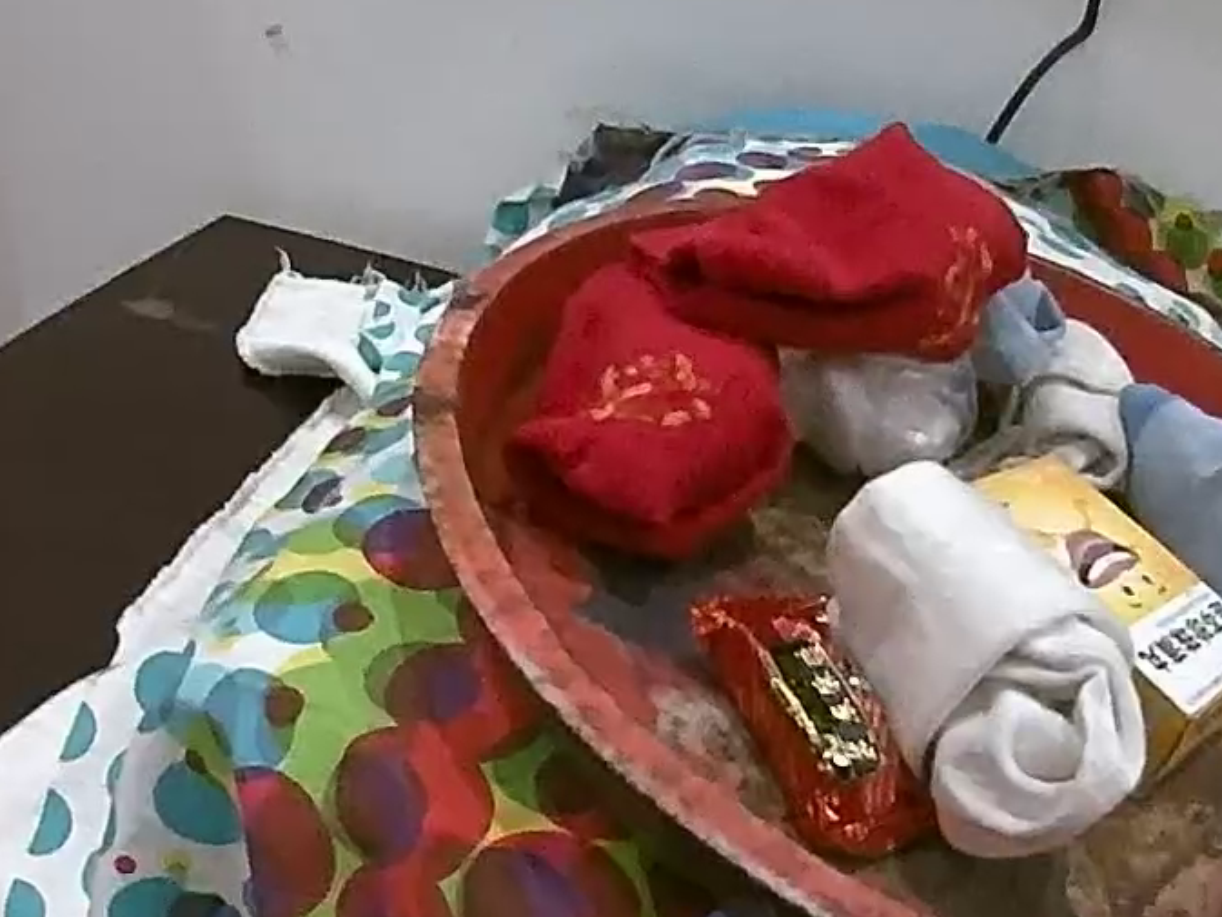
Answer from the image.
How far away from the viewer does the red sock at <876, 247> sit, in meters?
I'd estimate 0.248 metres.
Does the red candy wrapper at <816, 723> measure less than 0.01 metres from side to side? True or false?
False.
What distance is the yellow box from the camera at, in meters?
The camera is 0.218 metres from the yellow box.
